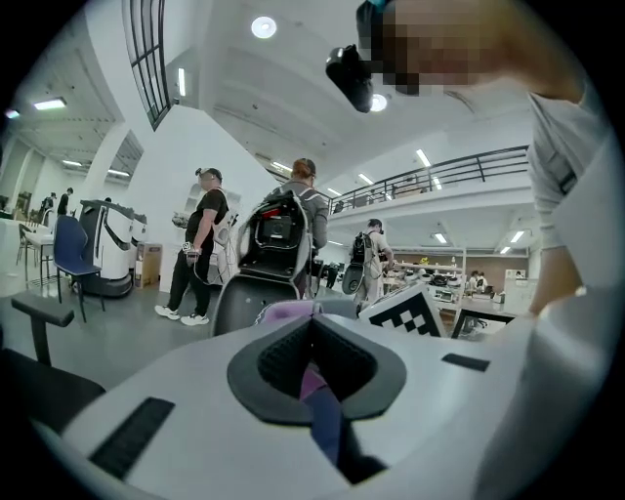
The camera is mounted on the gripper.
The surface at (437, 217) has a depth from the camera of 2.73 m.
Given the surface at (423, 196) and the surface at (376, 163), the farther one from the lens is the surface at (376, 163).
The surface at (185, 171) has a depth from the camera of 1.92 m.
